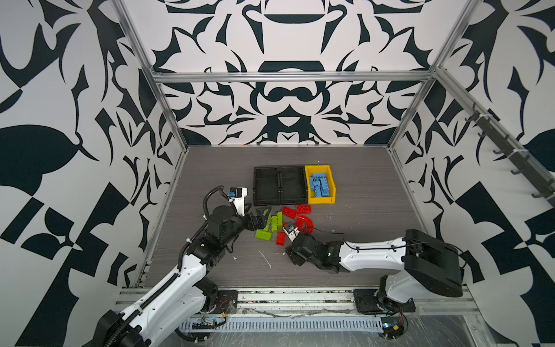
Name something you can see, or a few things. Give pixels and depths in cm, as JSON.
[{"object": "blue lego long", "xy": [315, 184], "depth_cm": 102.9}, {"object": "blue lego right of arch", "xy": [325, 192], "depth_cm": 102.4}, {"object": "blue lego near red", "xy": [323, 184], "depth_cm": 101.6}, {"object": "red lego brick", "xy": [287, 211], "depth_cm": 96.2}, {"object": "red lego brick", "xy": [300, 209], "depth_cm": 97.3}, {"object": "green flat lego plate", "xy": [269, 227], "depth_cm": 91.5}]
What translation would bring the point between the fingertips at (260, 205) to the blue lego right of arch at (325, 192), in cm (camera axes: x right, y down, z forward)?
28.3, -2.4, 23.5
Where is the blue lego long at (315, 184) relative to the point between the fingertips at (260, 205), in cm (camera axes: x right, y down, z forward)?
23.9, -6.0, 23.9
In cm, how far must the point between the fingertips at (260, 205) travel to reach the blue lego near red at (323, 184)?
36.2
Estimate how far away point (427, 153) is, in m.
1.002
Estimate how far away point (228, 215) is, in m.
0.598
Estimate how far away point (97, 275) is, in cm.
66.3
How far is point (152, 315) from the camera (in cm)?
43.5
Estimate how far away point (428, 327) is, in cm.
71.3
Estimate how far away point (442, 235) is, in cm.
91.9
